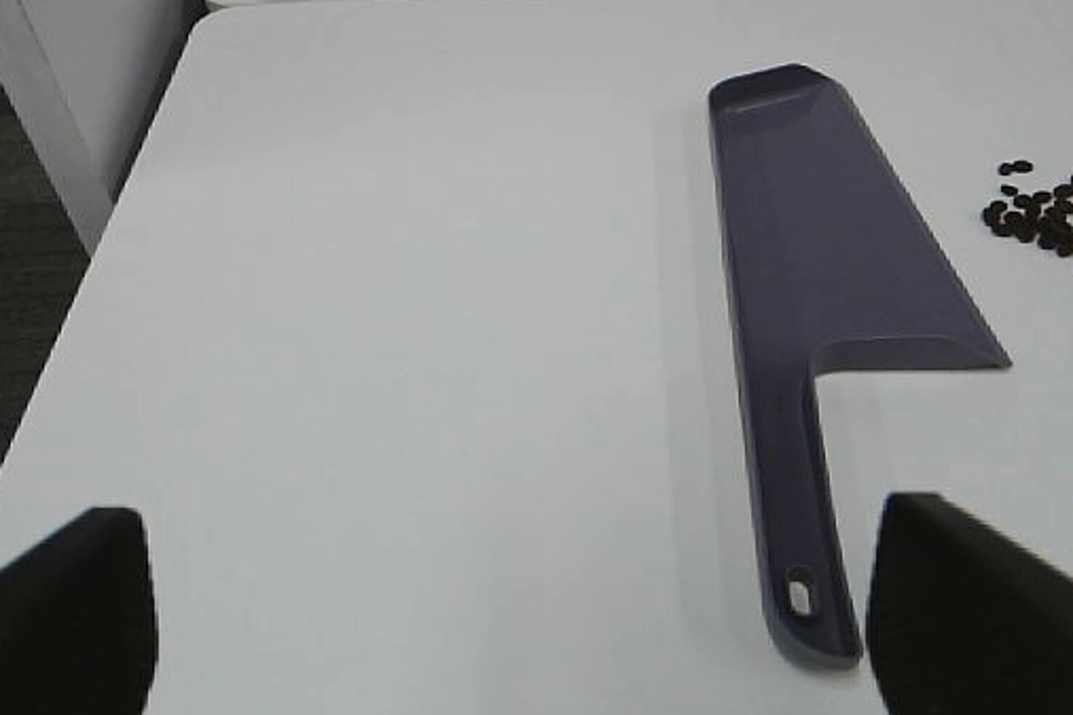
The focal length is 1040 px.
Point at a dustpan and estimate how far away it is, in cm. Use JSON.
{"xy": [828, 242], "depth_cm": 49.5}
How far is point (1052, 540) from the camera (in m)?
0.389
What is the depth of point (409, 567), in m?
0.398
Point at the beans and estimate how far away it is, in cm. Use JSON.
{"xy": [1065, 216], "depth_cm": 49.9}
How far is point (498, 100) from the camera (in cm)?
58.9
